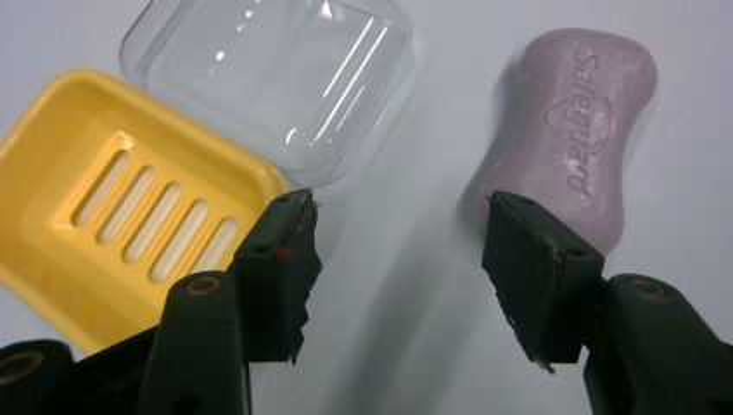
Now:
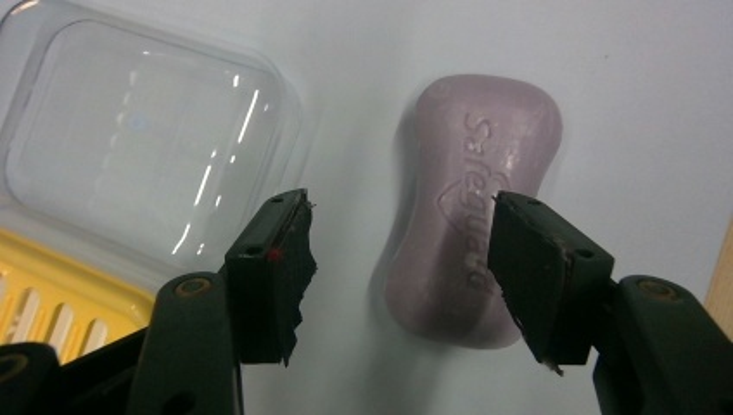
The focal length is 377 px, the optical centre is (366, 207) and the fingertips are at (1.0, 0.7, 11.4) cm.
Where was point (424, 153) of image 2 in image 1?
[532, 81]
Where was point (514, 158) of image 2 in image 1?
[618, 87]
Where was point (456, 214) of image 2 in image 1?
[561, 126]
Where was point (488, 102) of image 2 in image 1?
[597, 42]
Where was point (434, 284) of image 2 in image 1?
[536, 181]
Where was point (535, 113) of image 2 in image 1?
[638, 55]
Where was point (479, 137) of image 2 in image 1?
[587, 68]
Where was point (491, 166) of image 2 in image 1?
[596, 91]
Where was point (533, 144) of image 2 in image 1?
[635, 79]
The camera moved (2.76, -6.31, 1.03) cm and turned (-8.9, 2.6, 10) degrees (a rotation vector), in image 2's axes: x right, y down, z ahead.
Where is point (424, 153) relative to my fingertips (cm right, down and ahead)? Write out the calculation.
In image 1: (532, 81)
Lens distortion: small
With the camera's turn undone = (532, 81) rotated by (8.9, -2.6, -10) degrees = (493, -13)
Disparity in y = -13 - 153 = -166 px
Pixels from centre = -13 - 207 = -220 px
Depth = (focal length · move down - pixels from centre · move ahead) / disparity = (377 · (-6.31) - (-220) · 1.03) / (-166) = (-2378.87 - (-226.6)) / (-166) = -2152.27 / (-166) = 13.0 cm
Right of the camera = (x - centre x) · depth / focal length = (424 - 366) · 13.0 / 377 = 2.0 cm
Down from the camera = (y - centre y) · depth / focal length = (153 - 207) · 13.0 / 377 = -1.9 cm
Offset = (right, down, depth) - fingertips = (2.0, -1.9, 13.0) - (1.0, 0.7, 11.4) = (1.0, -2.6, 1.6) cm
Is that point where the fingertips would close? no
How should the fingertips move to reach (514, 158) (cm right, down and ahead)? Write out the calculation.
In image 1: (618, 87)
Lens distortion: small
With the camera's turn undone = (618, 87) rotated by (8.9, -2.6, -10) degrees = (581, -20)
Disparity in y = -20 - 158 = -178 px
Pixels from centre = -20 - 207 = -227 px
Depth = (focal length · move down - pixels from centre · move ahead) / disparity = (377 · (-6.31) - (-227) · 1.03) / (-178) = (-2378.87 - (-233.81)) / (-178) = -2145.06 / (-178) = 12.1 cm
Right of the camera = (x - centre x) · depth / focal length = (514 - 366) · 12.1 / 377 = 4.8 cm
Down from the camera = (y - centre y) · depth / focal length = (158 - 207) · 12.1 / 377 = -1.6 cm
Offset = (right, down, depth) - fingertips = (4.8, -1.6, 12.1) - (1.0, 0.7, 11.4) = (3.8, -2.3, 0.7) cm
Is that point where the fingertips would close? no
